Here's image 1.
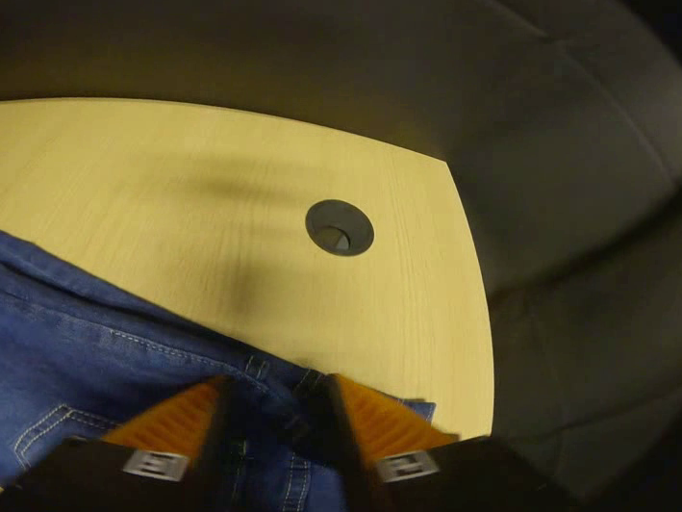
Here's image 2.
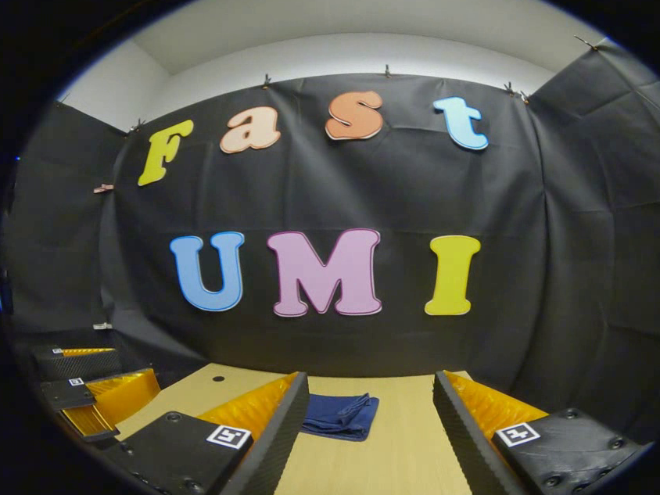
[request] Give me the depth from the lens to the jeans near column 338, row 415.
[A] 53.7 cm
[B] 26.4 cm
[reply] [A] 53.7 cm
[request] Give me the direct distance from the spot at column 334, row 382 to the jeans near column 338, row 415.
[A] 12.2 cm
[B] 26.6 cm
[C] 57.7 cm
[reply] [B] 26.6 cm
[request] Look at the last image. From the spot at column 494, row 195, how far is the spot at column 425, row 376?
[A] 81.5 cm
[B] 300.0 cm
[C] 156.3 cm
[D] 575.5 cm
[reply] [A] 81.5 cm
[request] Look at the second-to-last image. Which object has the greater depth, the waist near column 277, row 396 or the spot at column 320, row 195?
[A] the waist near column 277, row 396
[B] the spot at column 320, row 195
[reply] [B] the spot at column 320, row 195
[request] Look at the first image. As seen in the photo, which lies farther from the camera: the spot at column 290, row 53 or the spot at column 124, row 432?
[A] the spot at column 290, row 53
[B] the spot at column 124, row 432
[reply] [A] the spot at column 290, row 53
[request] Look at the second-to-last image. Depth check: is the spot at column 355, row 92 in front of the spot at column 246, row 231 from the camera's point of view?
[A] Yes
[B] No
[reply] [B] No
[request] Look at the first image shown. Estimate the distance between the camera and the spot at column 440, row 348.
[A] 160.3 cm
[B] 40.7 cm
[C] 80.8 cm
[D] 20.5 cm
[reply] [D] 20.5 cm
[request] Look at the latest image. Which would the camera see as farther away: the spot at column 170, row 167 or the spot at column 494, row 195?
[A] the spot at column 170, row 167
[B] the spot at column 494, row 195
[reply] [A] the spot at column 170, row 167
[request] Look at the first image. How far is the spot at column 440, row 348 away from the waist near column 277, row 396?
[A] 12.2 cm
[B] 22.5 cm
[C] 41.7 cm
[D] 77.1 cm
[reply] [A] 12.2 cm
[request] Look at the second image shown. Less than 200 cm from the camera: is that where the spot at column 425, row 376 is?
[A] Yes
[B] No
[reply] [A] Yes
